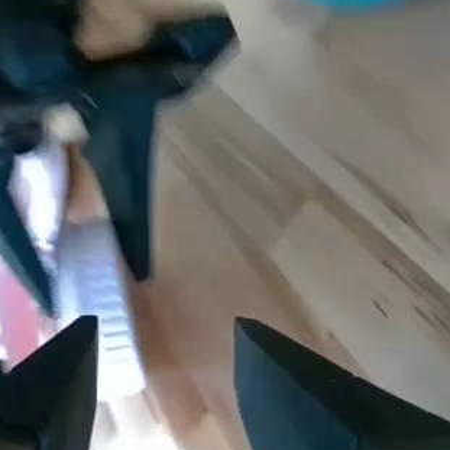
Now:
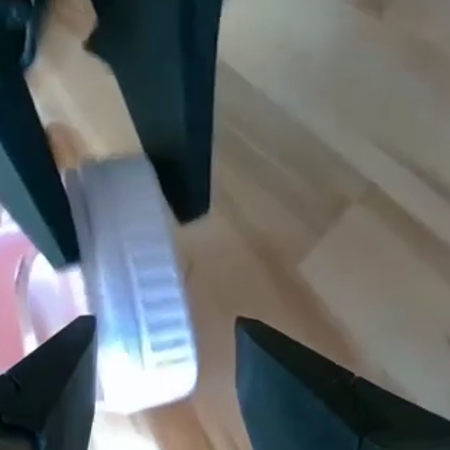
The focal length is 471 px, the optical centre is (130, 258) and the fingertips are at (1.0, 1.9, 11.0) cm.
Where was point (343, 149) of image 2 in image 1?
[302, 156]
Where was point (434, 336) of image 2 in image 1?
[366, 302]
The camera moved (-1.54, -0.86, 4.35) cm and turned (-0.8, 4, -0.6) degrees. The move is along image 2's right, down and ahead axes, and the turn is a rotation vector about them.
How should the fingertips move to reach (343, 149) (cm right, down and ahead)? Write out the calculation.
Match in image 1: (302, 156)
Lens distortion: small
Corrected for the turn = (302, 156) rotated by (0.8, -4, 0.6) degrees = (267, 153)
Parallax in x = 267 − 343 = -76 px
Pixels from centre = 267 − 130 = 137 px
Depth = (focal length × move right − pixels from centre × move ahead) ÷ parallax = (471 × (-1.54) − 137 × 4.35) ÷ (-76) = (-725.34 − 595.95) ÷ (-76) = -1321.29 ÷ (-76) = 17.4 cm
Right of the camera = (x − centre x) × depth ÷ focal length = (343 − 130) × 17.4 ÷ 471 = 7.9 cm
Down from the camera = (y − centre y) × depth ÷ focal length = (149 − 258) × 17.4 ÷ 471 = -4.0 cm
From the fingertips = (right, down, depth) − fingertips = (7.9, -4.0, 17.4) − (1.0, 1.9, 11.0) = (6.9, -5.9, 6.4) cm
Would closing now pinch that exact spot? no
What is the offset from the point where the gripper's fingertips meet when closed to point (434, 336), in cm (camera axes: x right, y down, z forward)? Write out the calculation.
Match in image 1: (366, 302)
Lens distortion: small
Corrected for the turn = (366, 302) rotated by (0.8, -4, 0.6) degrees = (326, 296)
Parallax in x = 326 − 434 = -108 px
Pixels from centre = 326 − 130 = 196 px
Depth = (focal length × move right − pixels from centre × move ahead) ÷ parallax = (471 × (-1.54) − 196 × 4.35) ÷ (-108) = (-725.34 − 852.6) ÷ (-108) = -1577.94 ÷ (-108) = 14.6 cm
Right of the camera ≈ 9.6 cm
Down from the camera ≈ 2.4 cm
From the fingertips = (right, down, depth) − fingertips = (9.6, 2.4, 14.6) − (1.0, 1.9, 11.0) = (8.6, 0.5, 3.6) cm
Would closing now pinch that exact spot? no
